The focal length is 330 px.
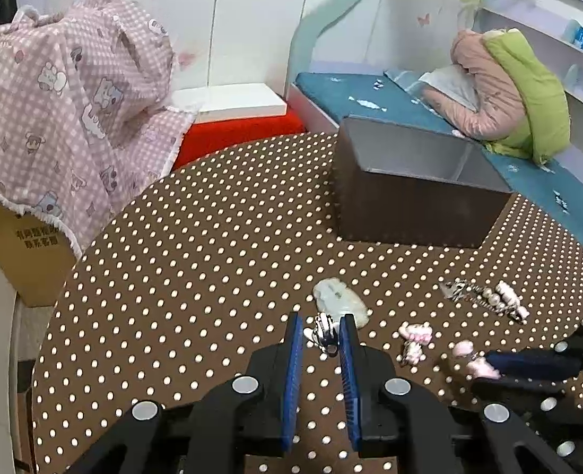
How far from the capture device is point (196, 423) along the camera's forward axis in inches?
2.52

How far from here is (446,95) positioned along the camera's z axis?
1261 millimetres

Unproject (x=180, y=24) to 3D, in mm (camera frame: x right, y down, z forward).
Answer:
(-481, -877, 1091)

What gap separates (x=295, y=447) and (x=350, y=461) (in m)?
0.031

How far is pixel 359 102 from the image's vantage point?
49.38 inches

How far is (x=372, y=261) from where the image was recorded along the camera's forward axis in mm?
247

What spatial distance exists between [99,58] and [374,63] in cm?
139.3

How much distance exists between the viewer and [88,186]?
620mm

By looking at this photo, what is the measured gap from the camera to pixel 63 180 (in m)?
0.605

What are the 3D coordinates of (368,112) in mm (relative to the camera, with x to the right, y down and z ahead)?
(297, -495, 1198)

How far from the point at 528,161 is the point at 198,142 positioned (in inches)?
55.70

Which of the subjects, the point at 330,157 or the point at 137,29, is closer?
the point at 330,157

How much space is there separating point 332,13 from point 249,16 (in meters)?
0.394

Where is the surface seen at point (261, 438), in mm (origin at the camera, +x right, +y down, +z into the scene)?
(-8, 47, 66)

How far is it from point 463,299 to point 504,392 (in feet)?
0.350

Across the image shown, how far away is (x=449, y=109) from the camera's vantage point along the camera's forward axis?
1.252 meters

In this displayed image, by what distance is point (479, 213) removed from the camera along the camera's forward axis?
0.240 m

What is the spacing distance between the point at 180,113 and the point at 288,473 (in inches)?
47.02

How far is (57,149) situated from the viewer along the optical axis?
560mm

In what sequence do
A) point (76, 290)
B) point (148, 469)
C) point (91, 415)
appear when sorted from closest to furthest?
point (148, 469), point (91, 415), point (76, 290)

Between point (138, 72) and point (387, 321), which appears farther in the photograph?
point (138, 72)

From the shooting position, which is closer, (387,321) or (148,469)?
(148,469)

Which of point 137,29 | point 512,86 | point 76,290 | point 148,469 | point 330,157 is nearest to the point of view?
point 148,469
